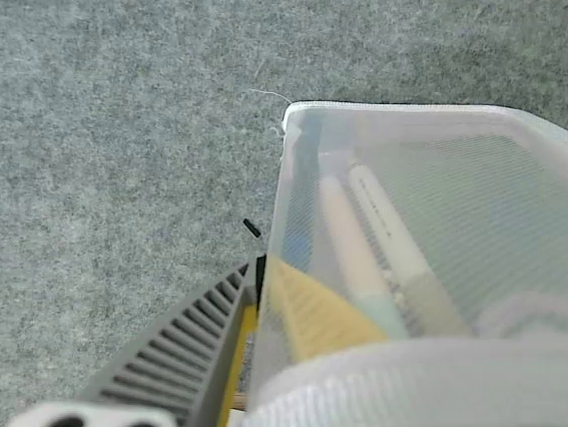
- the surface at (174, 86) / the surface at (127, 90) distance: 2.5 cm.
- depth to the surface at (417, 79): 25.5 cm.
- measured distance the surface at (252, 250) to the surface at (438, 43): 15.7 cm.
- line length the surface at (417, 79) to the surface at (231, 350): 21.4 cm.
